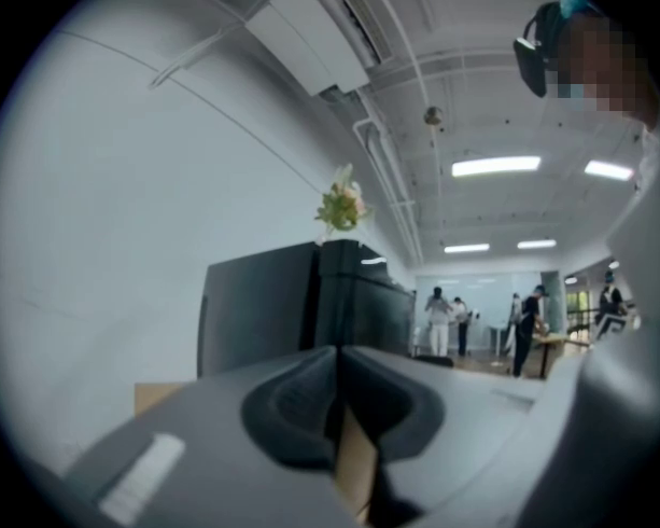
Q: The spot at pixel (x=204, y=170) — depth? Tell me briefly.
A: The depth of the spot at pixel (x=204, y=170) is 2.1ft.
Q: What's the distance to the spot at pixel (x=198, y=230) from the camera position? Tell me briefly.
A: The camera depth at the spot at pixel (x=198, y=230) is 2.1ft.
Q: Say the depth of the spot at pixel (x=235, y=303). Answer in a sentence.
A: The spot at pixel (x=235, y=303) appears at a camera distance of 0.7ft.
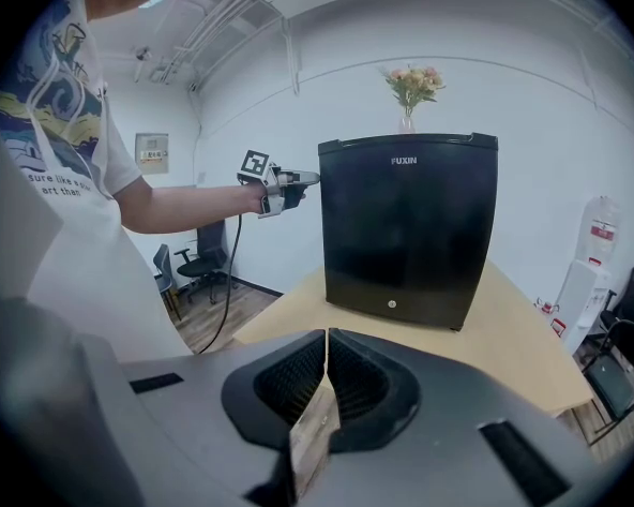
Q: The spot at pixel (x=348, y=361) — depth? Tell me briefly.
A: The depth of the spot at pixel (x=348, y=361) is 0.3ft.
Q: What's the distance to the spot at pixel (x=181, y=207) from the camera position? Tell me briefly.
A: The camera depth at the spot at pixel (x=181, y=207) is 0.9ft.
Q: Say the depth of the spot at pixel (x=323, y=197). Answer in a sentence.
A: The spot at pixel (x=323, y=197) appears at a camera distance of 1.3ft.
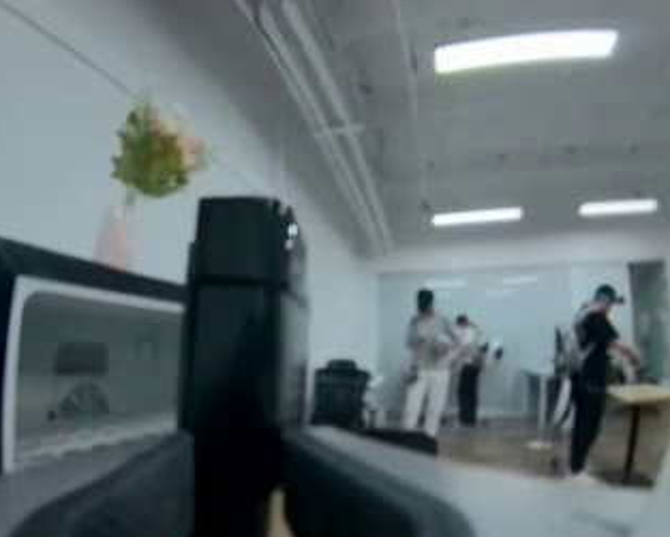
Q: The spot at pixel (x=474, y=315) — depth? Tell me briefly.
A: The depth of the spot at pixel (x=474, y=315) is 17.0ft.
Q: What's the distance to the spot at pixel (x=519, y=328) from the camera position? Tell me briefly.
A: The camera depth at the spot at pixel (x=519, y=328) is 15.9ft.
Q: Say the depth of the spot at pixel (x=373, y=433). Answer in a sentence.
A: The spot at pixel (x=373, y=433) appears at a camera distance of 4.9ft.
